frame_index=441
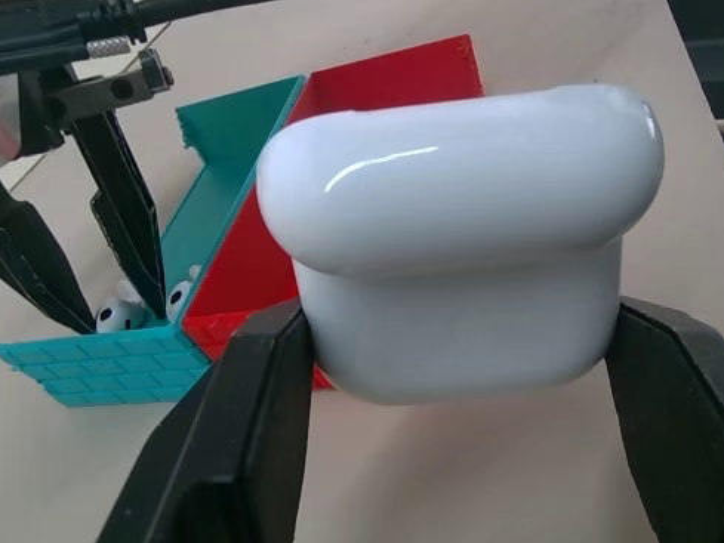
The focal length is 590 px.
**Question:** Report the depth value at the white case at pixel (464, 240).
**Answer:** 0.072 m

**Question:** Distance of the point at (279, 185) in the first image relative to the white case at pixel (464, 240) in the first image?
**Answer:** 0.024 m

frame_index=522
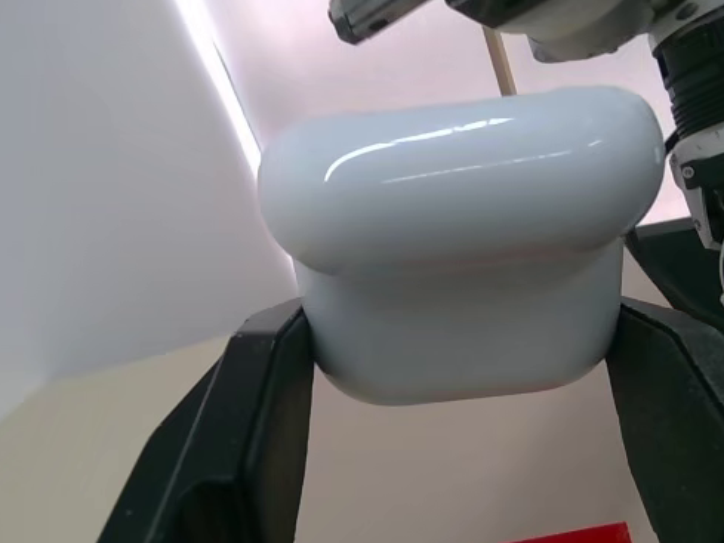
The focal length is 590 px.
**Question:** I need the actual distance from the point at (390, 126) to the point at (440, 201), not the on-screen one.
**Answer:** 0.012 m

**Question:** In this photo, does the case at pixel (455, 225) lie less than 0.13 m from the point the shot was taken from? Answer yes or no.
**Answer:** Yes

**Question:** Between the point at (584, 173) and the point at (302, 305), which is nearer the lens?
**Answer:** The point at (584, 173)

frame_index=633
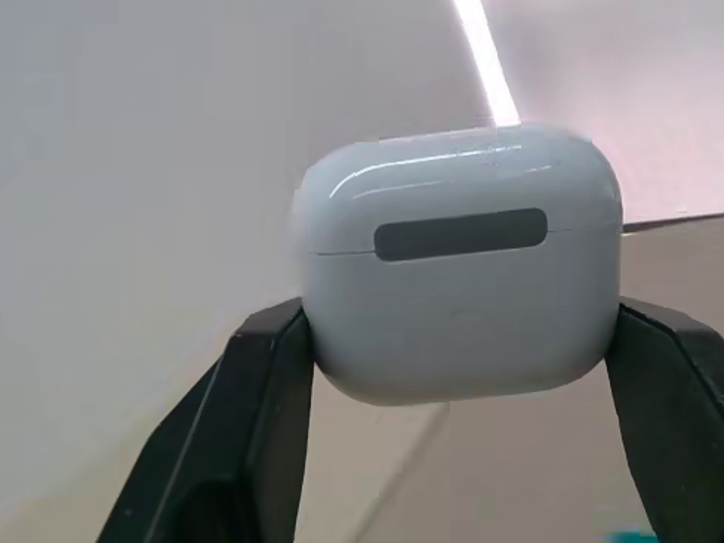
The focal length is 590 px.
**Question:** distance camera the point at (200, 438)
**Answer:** 0.063 m

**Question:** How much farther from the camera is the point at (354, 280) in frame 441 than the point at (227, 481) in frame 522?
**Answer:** 0.022 m

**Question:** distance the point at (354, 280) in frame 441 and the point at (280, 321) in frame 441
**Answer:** 0.013 m

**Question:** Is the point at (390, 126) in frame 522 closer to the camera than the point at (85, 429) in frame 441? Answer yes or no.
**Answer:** Yes

